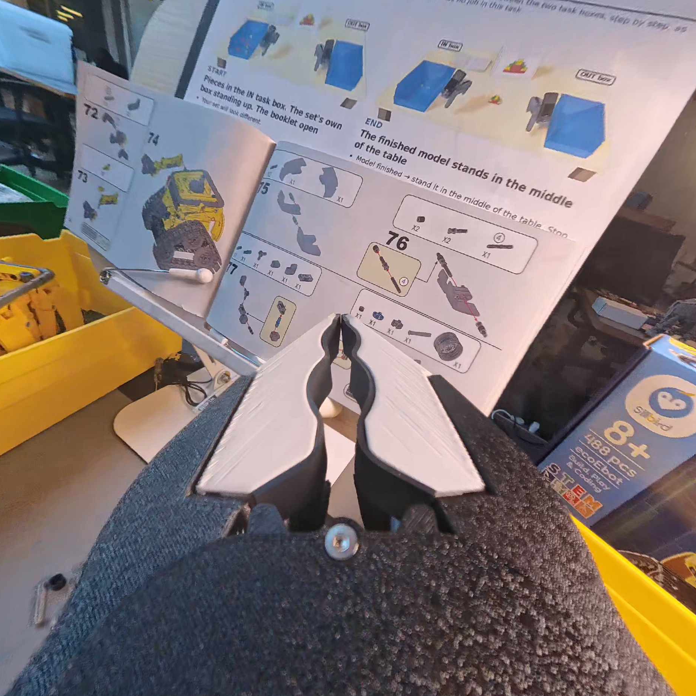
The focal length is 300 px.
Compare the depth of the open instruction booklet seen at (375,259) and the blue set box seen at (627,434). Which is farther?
The blue set box
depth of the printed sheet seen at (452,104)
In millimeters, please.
160 mm
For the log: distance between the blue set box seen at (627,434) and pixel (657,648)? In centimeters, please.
14.0 cm
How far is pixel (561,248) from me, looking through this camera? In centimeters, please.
14.2 cm
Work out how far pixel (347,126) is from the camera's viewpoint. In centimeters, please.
17.7 cm
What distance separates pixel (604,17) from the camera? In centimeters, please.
14.2 cm
